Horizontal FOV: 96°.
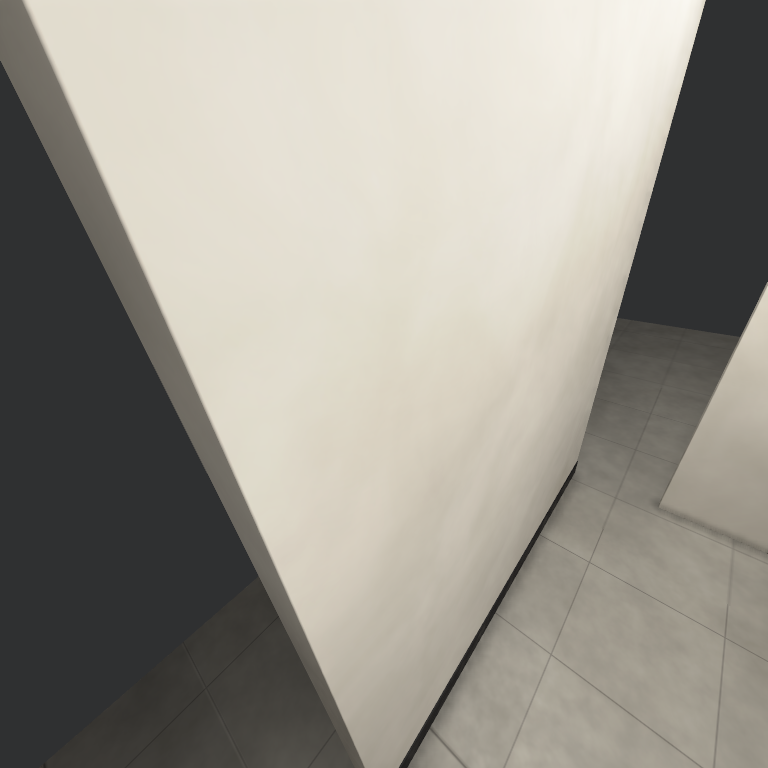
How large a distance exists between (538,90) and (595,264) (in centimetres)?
55.1

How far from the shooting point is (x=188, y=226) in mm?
186

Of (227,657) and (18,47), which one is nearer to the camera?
(18,47)

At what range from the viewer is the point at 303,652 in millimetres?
488

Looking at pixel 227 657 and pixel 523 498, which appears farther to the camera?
pixel 227 657

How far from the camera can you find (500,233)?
44.4 cm

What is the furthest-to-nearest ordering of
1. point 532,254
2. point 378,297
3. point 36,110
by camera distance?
point 532,254 → point 378,297 → point 36,110

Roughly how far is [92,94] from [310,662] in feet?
2.022

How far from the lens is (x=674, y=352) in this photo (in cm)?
265.7

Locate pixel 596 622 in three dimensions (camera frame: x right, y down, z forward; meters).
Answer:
(0.732, 0.821, 1.183)

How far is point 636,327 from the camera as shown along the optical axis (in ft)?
10.112

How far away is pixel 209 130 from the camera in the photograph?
0.180m

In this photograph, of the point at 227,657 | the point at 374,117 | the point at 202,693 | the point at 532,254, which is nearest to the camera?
the point at 374,117

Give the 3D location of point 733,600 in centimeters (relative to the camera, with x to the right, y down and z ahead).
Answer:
(122.3, 75.8, 120.3)

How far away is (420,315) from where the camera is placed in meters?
0.368

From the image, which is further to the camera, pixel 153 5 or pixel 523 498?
pixel 523 498

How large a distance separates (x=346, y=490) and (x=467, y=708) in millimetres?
1121

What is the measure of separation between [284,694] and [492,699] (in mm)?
647

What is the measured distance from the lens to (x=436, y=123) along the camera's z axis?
301 millimetres

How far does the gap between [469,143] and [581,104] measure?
0.319m

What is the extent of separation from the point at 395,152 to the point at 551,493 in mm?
1465

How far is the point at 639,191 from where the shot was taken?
961mm

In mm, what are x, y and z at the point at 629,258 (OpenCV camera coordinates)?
(819, -419, 1146)
